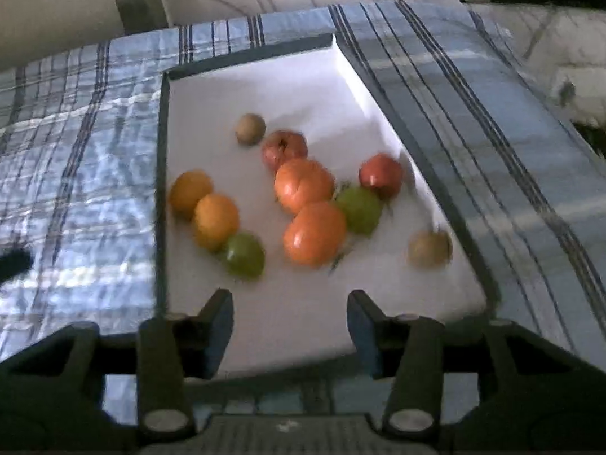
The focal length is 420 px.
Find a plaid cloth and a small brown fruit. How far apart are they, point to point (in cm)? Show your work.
Plaid cloth: at (49, 149), depth ≈ 39.2 cm
Small brown fruit: at (431, 246), depth ≈ 23.9 cm
Offset across the image ≈ 34.8 cm
Depth offset = 39.2 − 23.9 = 15.3 cm
Distance = √(offset across the image² + depth offset²) = √(34.8² + 15.3²) = 38.0 cm
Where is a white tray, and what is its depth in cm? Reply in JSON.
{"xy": [290, 315], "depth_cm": 24.2}
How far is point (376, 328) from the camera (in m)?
0.10
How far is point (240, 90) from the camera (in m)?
0.39
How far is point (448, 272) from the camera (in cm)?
24.3
